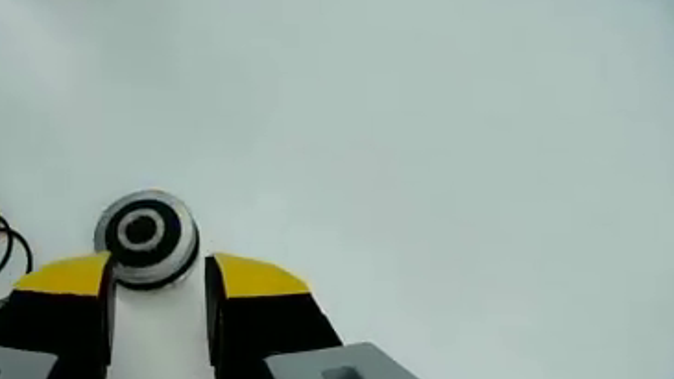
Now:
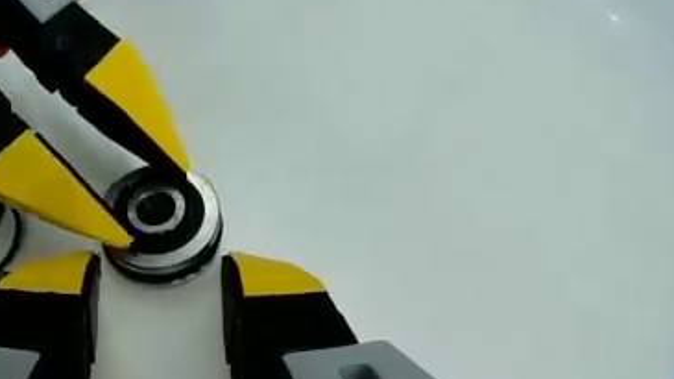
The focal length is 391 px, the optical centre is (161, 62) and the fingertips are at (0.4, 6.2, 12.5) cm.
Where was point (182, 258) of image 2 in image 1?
[166, 268]
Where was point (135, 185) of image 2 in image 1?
[123, 211]
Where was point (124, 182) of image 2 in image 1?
[114, 208]
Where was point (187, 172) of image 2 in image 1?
[165, 196]
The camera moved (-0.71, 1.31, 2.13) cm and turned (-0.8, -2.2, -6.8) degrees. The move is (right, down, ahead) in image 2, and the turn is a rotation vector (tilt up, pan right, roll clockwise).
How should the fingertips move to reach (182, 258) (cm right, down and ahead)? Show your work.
In image 1: (166, 268)
Lens distortion: too large to triangulate
Depth by eye ≈ 11.0 cm
Right of the camera ≈ 0.6 cm
Down from the camera ≈ 6.0 cm
Offset = (right, down, depth) - fingertips = (0.6, 6.0, 11.0) - (0.4, 6.2, 12.5) = (0.2, -0.2, -1.5) cm
Would the fingertips close on that exact spot? yes
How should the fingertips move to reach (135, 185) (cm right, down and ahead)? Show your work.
In image 1: (123, 211)
Lens distortion: too large to triangulate
Depth by eye ≈ 13.2 cm
Right of the camera = (x - centre x) * depth / focal length = (135 - 161) * 13.2 / 391 = -0.9 cm
Down from the camera = (y - centre y) * depth / focal length = (185 - 62) * 13.2 / 391 = 4.2 cm
Offset = (right, down, depth) - fingertips = (-0.9, 4.2, 13.2) - (0.4, 6.2, 12.5) = (-1.3, -2.0, 0.7) cm
Would the fingertips close on that exact spot? no
